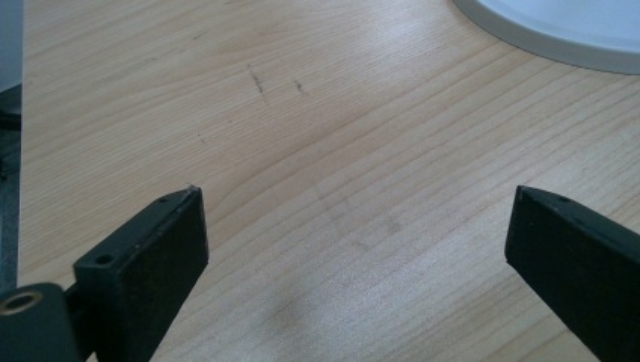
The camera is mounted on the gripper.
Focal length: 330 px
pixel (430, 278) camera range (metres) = 0.131
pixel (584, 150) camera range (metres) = 0.147
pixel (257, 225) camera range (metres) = 0.155
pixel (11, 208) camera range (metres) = 1.010
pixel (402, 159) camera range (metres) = 0.160
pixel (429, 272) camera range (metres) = 0.132
